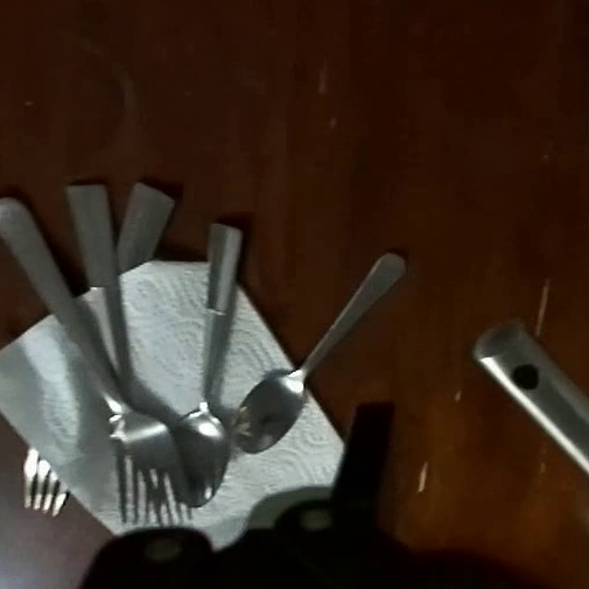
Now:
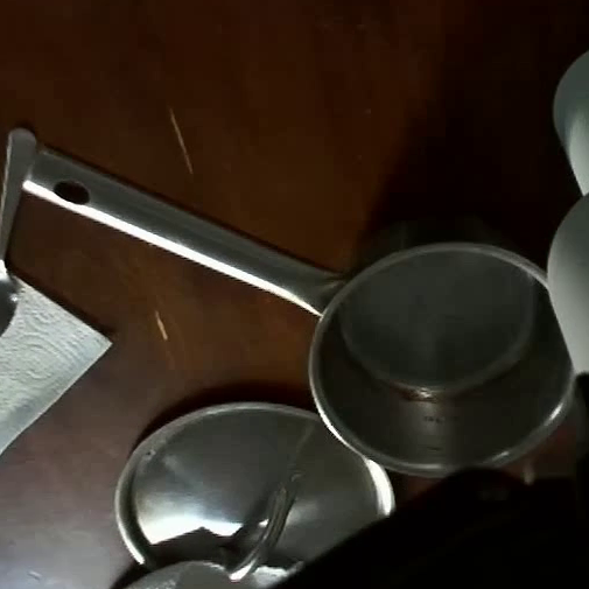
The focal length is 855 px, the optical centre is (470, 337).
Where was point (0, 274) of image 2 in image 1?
[296, 385]
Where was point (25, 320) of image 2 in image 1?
[293, 435]
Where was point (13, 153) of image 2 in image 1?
[375, 274]
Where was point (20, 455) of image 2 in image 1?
hidden
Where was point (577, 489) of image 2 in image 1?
on the gripper
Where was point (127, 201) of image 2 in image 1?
[565, 394]
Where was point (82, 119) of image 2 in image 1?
[459, 264]
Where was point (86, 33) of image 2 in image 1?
[509, 188]
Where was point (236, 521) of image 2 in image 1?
out of view
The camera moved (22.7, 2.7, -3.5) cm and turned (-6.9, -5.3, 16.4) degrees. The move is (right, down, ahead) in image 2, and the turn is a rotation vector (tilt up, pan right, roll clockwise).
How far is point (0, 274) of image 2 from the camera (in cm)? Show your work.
Same point in image 1: (296, 385)
Lens distortion: small
Without the rotation = (296, 385) rotated by (6.9, 5.3, -16.4) degrees = (382, 319)
Parallax in x = 382 - 0 = 382 px
Pixels from centre = 382 - 470 = -88 px
Depth = (focal length * move right - pixels from centre * move ahead) / parallax = (855 * 22.7 - (-88) * (-3.5)) / 382 = (19408.5 - 308) / 382 = 19100.5 / 382 = 50.0 cm
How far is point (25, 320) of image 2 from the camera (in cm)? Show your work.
Same point in image 1: (293, 435)
Lens distortion: small
Without the rotation = (293, 435) rotated by (6.9, 5.3, -16.4) degrees = (394, 366)
Parallax in x = 394 - 25 = 369 px
Pixels from centre = 394 - 470 = -76 px
Depth = (focal length * move right - pixels from centre * move ahead) / parallax = (855 * 22.7 - (-76) * (-3.5)) / 369 = (19408.5 - 266) / 369 = 19142.5 / 369 = 51.9 cm
